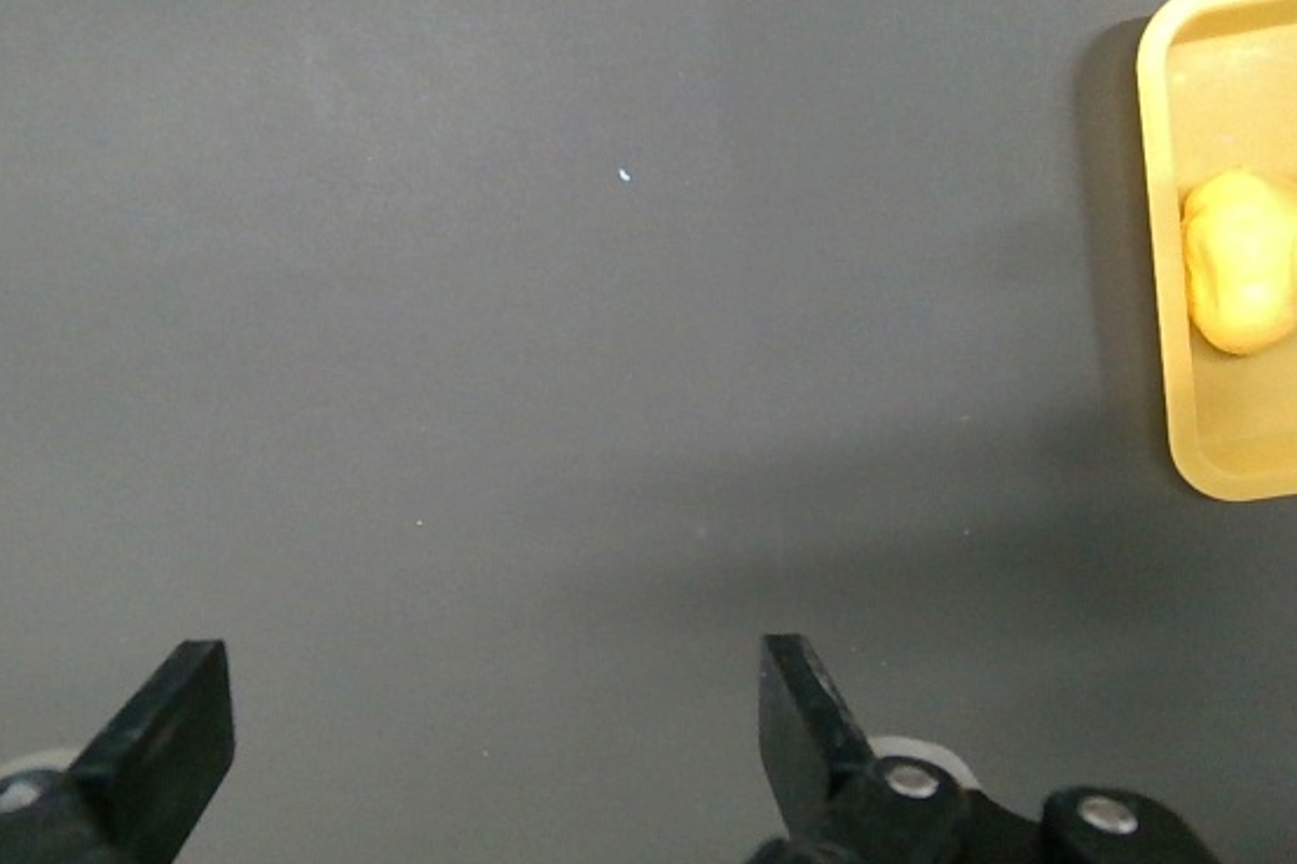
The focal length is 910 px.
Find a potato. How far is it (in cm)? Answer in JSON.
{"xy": [1246, 263], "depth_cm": 43.4}
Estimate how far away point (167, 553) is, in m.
0.53
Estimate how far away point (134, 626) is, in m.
0.53
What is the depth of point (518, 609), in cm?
52.1
